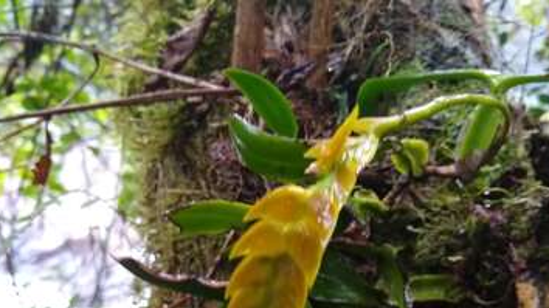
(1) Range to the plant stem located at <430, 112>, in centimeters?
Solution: Approximately 70.7 centimeters.
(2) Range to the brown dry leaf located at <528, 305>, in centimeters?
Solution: Approximately 83.7 centimeters.
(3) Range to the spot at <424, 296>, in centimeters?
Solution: Approximately 82.6 centimeters.
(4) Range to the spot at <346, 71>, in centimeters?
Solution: Approximately 99.0 centimeters.
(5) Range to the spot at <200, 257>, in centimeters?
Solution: Approximately 102.5 centimeters.
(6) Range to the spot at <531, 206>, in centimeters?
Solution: Approximately 83.4 centimeters.
